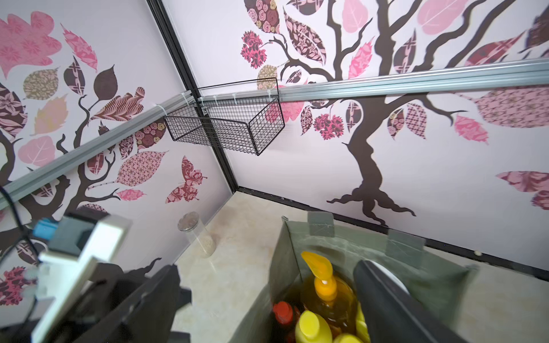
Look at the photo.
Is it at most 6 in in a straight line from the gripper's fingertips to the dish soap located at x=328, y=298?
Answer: no
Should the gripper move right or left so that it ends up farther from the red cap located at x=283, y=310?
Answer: left
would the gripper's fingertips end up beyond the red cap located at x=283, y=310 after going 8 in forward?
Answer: yes
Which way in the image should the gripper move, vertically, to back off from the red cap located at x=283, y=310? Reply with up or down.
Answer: up
